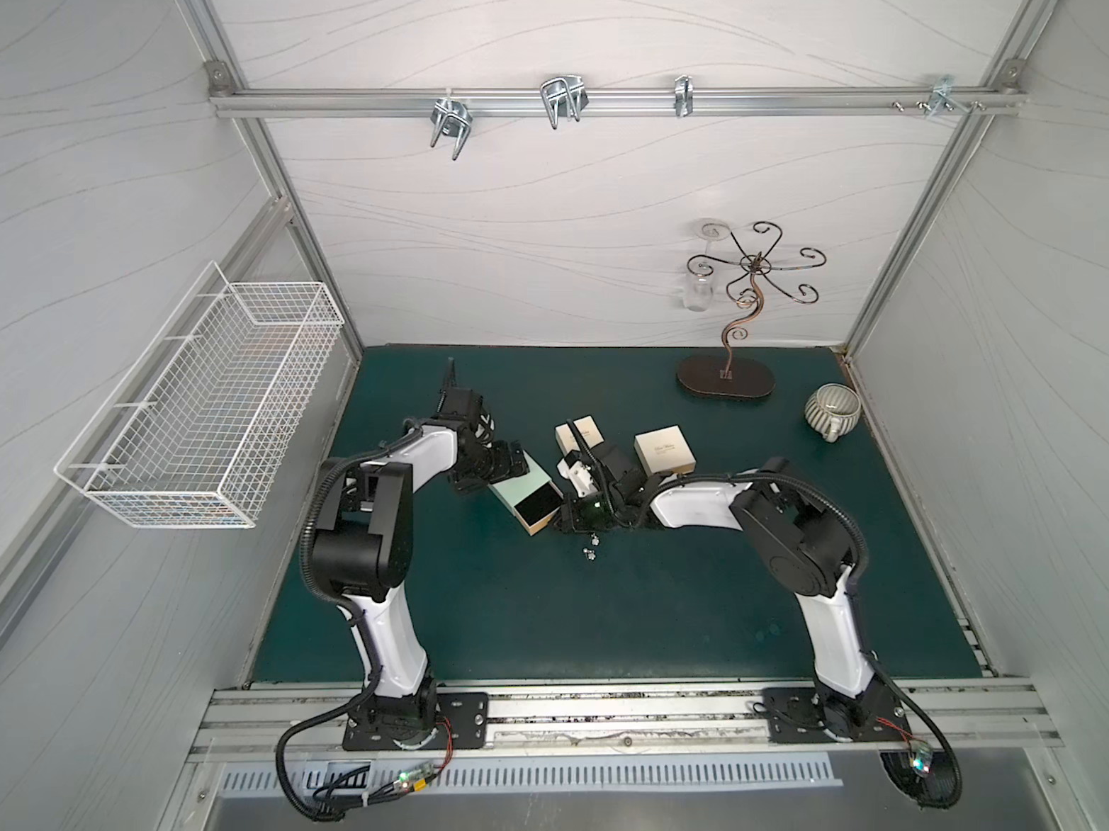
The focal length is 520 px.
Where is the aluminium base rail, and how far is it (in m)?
(699, 715), 0.768 m
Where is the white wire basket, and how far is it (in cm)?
(255, 360), 77.2 cm
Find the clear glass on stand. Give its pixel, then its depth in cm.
(699, 280), 105.4 cm
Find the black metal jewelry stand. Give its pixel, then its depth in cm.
(749, 378), 117.3 cm
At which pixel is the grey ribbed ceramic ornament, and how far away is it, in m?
(835, 408), 1.109 m
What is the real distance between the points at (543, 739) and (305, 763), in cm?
32.7
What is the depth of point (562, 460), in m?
0.934
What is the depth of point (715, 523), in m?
0.635
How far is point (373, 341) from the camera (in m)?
1.251
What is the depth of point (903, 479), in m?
1.078
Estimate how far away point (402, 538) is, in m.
0.533
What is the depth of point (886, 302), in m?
1.138
